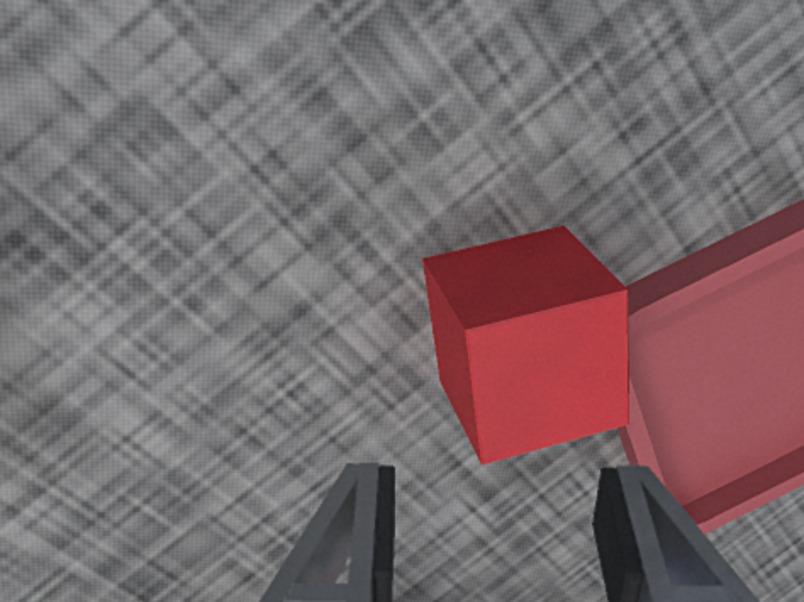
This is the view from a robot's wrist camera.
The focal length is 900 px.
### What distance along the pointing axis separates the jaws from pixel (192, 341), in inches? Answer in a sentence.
In the gripper's forward direction, the gap from the tips to pixel (192, 341) measures 4.7 in.

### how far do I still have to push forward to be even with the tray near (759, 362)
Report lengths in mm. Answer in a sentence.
The fingertips would draw level with the tray near (759, 362) after a forward move of 160 mm.

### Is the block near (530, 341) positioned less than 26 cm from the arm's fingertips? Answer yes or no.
Yes

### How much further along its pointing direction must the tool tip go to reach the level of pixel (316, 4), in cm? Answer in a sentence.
The gripper's remaining advance to be level with pixel (316, 4) is 13.5 cm.

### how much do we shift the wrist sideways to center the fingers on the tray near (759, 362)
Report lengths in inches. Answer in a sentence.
To line the gripper up with the tray near (759, 362), it needs to move 4.0 in to the right.

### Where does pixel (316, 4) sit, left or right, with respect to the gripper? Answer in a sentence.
Measured against the claw, pixel (316, 4) lies left.

